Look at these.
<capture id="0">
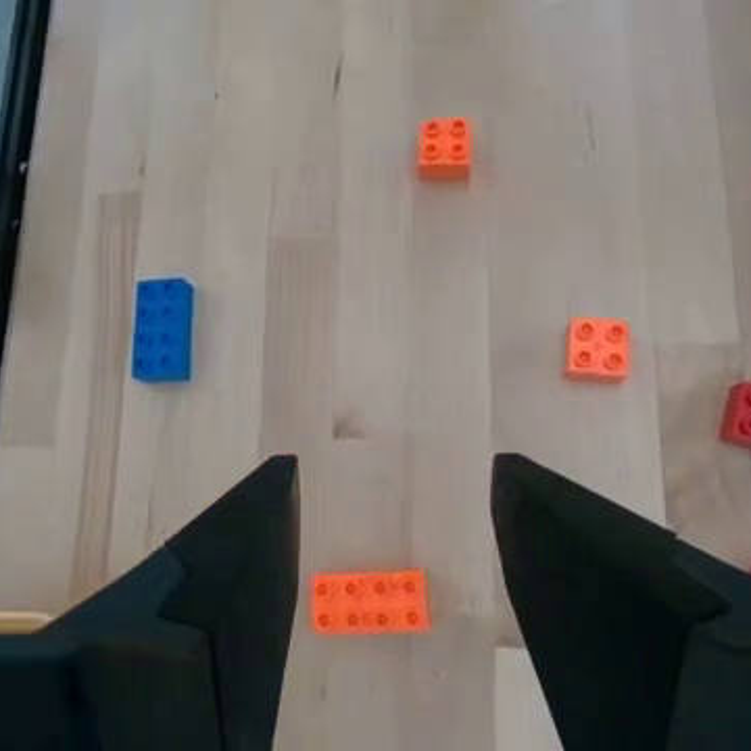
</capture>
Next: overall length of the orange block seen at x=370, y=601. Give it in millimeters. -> 65 millimetres
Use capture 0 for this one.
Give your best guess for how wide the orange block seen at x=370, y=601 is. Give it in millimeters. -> 32 millimetres
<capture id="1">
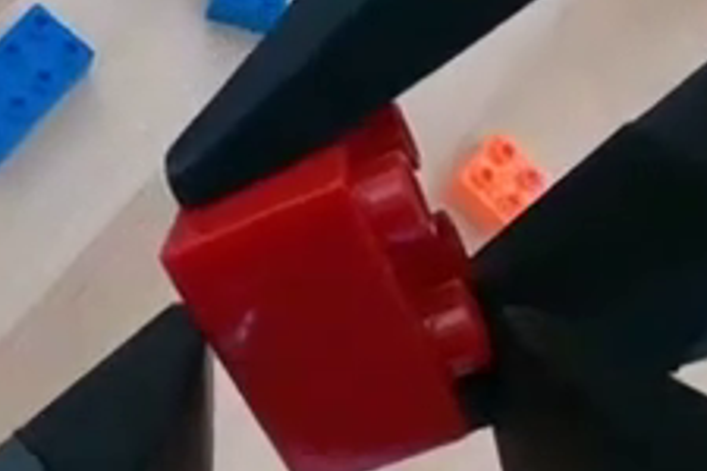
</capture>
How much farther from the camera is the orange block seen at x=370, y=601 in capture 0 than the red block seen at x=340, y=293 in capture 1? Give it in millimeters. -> 273 millimetres
